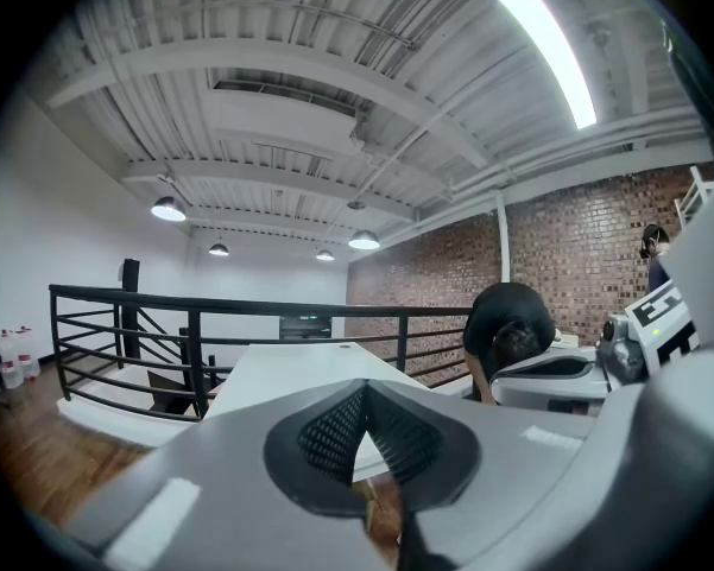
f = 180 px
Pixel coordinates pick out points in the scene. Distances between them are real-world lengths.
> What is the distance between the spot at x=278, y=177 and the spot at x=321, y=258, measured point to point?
284 cm
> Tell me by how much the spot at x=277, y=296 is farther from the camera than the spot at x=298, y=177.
287 cm
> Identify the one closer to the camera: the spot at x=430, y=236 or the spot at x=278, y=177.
the spot at x=278, y=177
